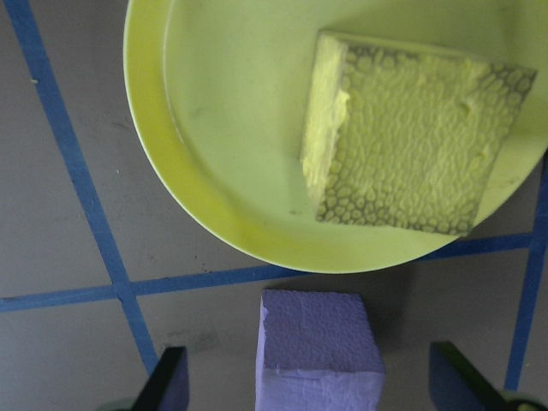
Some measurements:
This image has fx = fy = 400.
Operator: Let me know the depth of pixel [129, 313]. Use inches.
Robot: 9.4 inches.
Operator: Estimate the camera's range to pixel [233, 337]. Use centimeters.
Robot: 24.9 centimeters.
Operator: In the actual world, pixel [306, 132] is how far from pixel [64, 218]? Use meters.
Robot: 0.136 meters.
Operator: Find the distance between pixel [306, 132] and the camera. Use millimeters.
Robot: 177 millimeters.
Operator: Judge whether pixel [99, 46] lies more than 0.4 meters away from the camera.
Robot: Nope.
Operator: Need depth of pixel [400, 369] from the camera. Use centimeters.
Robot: 26.6 centimeters.
